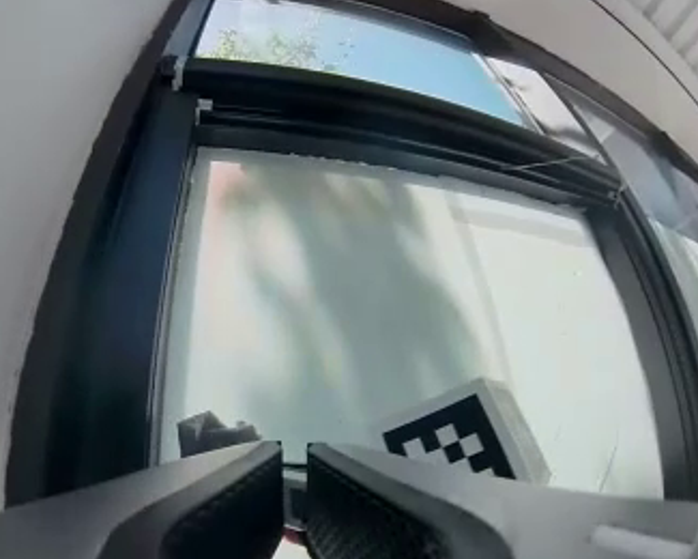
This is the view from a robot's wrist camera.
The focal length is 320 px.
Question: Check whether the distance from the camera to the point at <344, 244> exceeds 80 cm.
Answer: no

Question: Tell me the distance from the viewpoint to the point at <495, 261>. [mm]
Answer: I'd estimate 501 mm.

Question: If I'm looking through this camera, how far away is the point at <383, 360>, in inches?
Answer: The point at <383, 360> sits about 14.2 in away.

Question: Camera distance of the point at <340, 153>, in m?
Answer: The camera is 0.470 m from the point at <340, 153>.

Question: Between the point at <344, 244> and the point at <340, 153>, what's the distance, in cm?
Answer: 15.2 cm or so.

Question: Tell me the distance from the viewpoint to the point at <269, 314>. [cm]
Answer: The camera is 33.8 cm from the point at <269, 314>.

